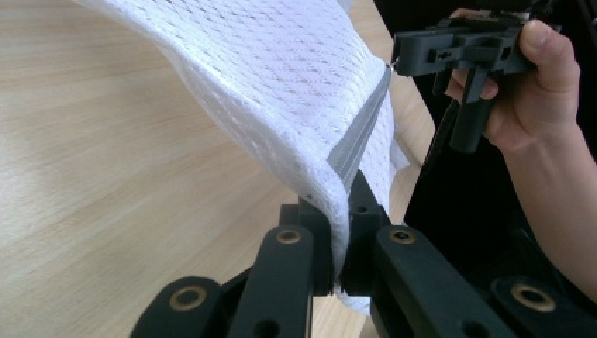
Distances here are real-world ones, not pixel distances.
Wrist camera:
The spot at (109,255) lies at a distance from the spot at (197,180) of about 1.9in.
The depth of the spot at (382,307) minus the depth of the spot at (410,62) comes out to -4.4in.
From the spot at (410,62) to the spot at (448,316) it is 6.6in.
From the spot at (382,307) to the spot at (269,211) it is 4.2in.
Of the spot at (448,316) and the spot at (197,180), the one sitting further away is the spot at (197,180).
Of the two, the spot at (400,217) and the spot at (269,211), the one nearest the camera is the spot at (269,211).
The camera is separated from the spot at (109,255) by 4.2in.
